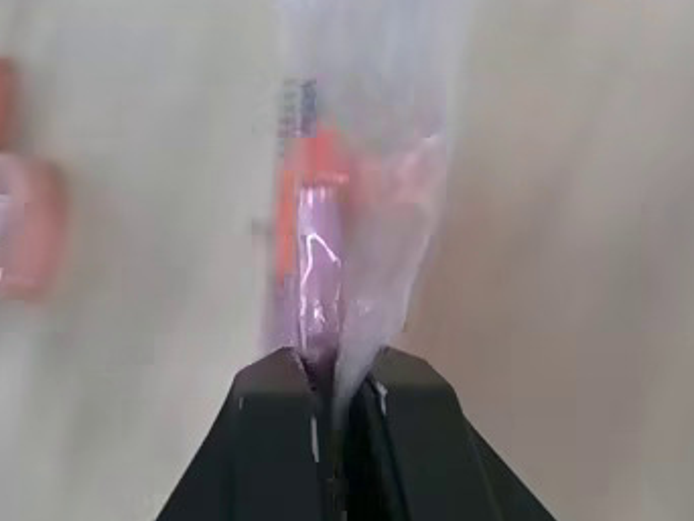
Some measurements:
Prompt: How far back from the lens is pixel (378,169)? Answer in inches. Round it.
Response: 4

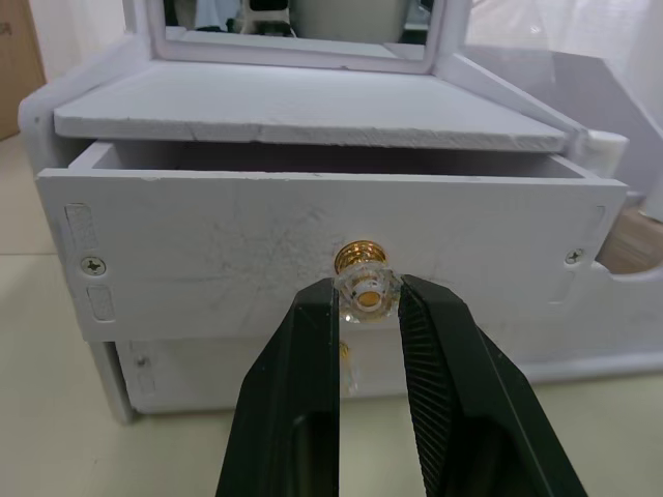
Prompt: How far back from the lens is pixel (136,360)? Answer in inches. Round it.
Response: 5

